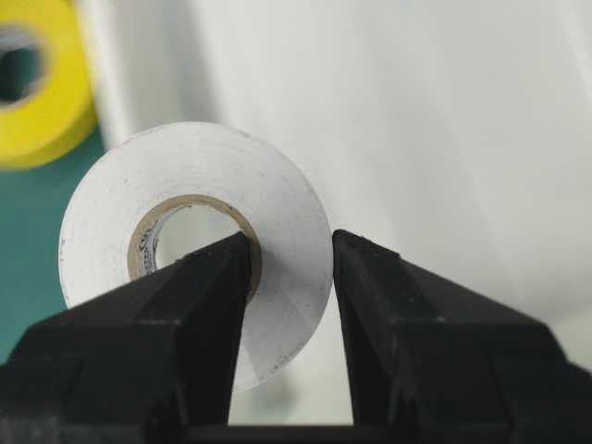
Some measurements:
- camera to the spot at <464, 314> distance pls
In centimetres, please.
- 9.1 centimetres.
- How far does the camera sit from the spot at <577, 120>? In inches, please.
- 10.3 inches.
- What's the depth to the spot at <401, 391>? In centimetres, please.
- 8.6 centimetres.
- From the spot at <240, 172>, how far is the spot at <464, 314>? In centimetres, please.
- 7.2 centimetres.
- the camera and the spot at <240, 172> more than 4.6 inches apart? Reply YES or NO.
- YES.
